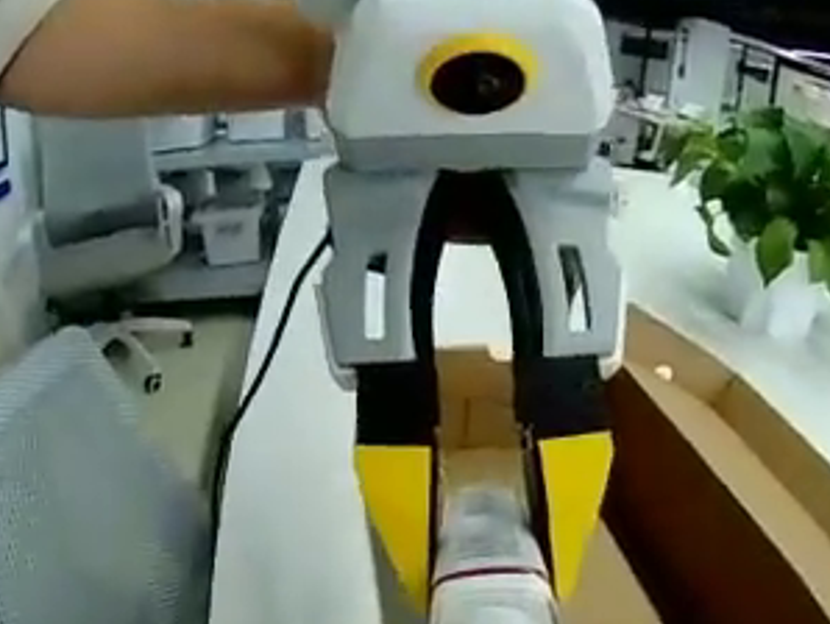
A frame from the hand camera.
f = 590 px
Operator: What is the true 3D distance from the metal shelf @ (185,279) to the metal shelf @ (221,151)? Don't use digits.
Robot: Fifty-eight centimetres.
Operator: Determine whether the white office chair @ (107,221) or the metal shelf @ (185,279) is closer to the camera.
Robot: The white office chair.
